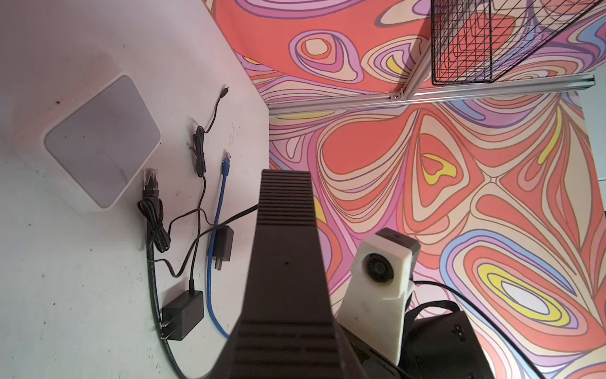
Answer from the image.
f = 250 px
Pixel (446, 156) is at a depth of 31.8 in.
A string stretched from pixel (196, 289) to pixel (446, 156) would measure 31.0 in.
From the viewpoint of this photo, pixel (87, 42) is 7.6 in away.
